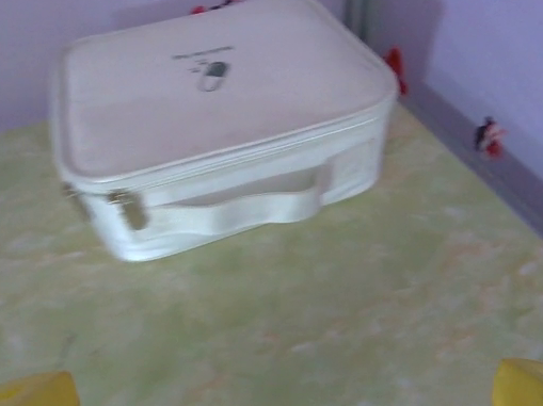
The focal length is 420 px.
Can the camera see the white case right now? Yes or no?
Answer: yes
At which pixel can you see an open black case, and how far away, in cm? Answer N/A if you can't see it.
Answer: N/A
